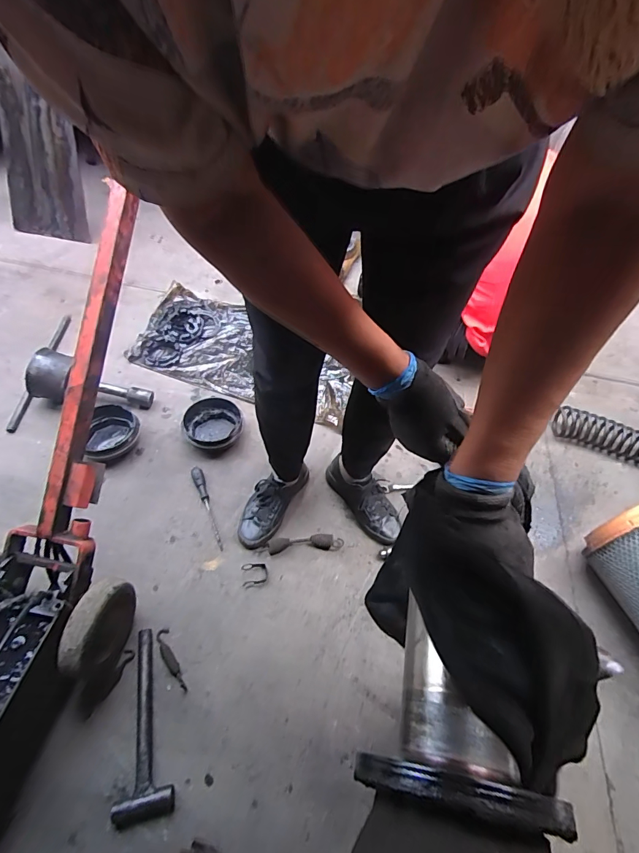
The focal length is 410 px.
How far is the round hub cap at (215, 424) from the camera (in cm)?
114.9
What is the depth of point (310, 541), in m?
0.96
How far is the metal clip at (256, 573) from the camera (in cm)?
92.8
